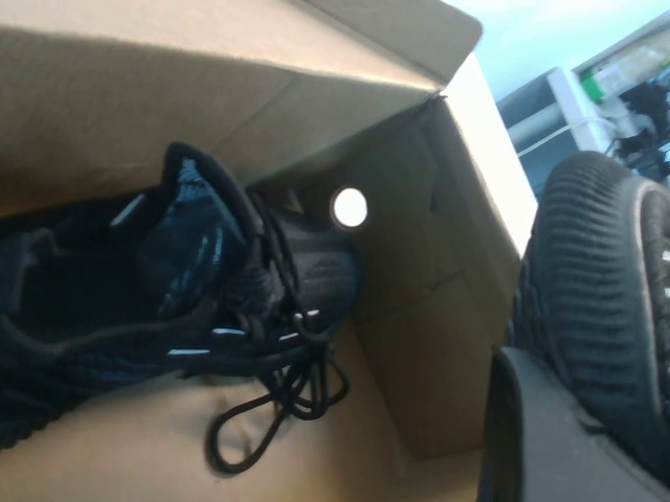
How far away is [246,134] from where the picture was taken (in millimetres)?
302

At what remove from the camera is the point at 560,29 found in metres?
1.08

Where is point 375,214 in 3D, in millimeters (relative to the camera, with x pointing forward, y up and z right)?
(410, 33, 28)

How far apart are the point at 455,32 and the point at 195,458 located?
0.904ft

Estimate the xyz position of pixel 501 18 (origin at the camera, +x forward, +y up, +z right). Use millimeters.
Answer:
(973, 376, 259)

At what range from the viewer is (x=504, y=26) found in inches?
39.41

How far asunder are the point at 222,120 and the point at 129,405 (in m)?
0.13

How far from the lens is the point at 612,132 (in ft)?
4.20

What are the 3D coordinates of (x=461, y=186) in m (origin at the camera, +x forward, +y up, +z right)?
(0.369, 0.046, 0.075)

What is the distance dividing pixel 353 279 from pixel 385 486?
0.424ft

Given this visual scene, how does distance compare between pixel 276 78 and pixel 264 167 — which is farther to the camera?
pixel 264 167

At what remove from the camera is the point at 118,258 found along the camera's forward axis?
25.2 cm

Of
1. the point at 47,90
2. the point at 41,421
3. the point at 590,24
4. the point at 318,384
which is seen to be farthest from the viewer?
the point at 590,24

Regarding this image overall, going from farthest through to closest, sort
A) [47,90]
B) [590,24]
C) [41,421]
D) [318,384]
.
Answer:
[590,24], [318,384], [41,421], [47,90]

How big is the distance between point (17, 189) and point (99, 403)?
9.5 cm

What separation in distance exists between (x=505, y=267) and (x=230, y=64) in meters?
0.20

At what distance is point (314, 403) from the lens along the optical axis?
12.93 inches

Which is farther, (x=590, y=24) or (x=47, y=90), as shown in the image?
(x=590, y=24)

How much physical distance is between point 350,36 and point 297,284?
0.17 meters

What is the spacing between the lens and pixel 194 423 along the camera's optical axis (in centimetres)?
30.5

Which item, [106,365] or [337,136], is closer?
[106,365]

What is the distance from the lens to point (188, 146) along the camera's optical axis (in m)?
0.22

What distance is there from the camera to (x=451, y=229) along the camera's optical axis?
0.38 m
